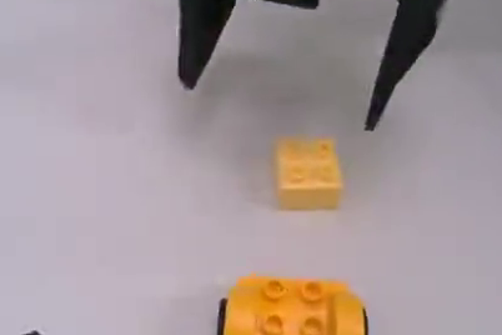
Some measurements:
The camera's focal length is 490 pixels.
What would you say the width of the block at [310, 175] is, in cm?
Close to 3.6 cm.
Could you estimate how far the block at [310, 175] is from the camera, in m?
Looks like 0.256 m.
